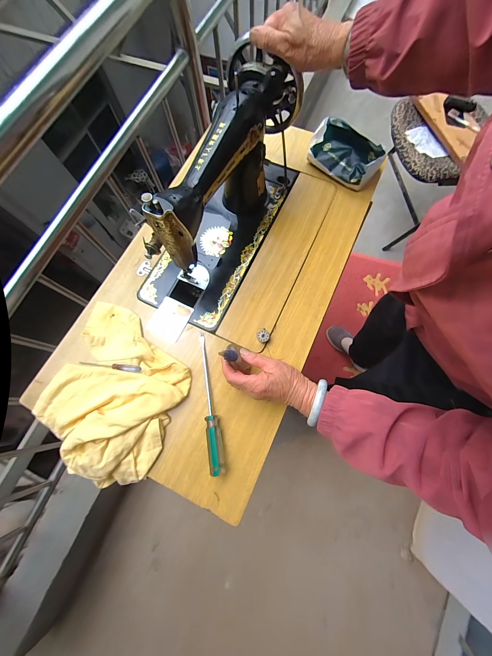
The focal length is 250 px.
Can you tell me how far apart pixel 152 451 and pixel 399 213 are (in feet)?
5.060

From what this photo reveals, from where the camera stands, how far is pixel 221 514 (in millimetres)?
381

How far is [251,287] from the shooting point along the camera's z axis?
49.2 cm

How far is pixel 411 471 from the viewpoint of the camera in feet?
0.921

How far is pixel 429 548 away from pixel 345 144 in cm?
123.0

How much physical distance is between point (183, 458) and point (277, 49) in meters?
0.642

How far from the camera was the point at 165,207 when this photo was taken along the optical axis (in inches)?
12.44

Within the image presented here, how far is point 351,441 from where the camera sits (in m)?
0.323

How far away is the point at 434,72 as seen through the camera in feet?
1.014

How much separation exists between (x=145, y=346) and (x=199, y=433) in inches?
7.09

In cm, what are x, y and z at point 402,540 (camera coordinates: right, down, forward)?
(60.4, 81.8, 95.4)

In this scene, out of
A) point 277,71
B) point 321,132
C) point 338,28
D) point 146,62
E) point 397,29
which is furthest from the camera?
point 146,62

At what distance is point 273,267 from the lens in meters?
0.505

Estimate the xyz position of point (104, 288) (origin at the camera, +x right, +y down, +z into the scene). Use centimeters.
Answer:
(-28.3, -7.9, 49.5)

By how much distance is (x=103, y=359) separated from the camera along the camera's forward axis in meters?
0.444

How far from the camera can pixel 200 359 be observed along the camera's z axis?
1.487 ft

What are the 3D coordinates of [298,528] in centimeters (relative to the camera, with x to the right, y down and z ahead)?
(20.4, 77.5, 95.7)

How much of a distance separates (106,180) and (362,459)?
31.37 inches

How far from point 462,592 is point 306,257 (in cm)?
102.9

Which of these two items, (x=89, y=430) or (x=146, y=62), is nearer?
(x=89, y=430)

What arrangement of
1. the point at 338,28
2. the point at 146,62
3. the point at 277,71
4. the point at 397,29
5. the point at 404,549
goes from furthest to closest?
the point at 146,62 → the point at 404,549 → the point at 277,71 → the point at 338,28 → the point at 397,29

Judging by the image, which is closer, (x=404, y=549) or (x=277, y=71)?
(x=277, y=71)
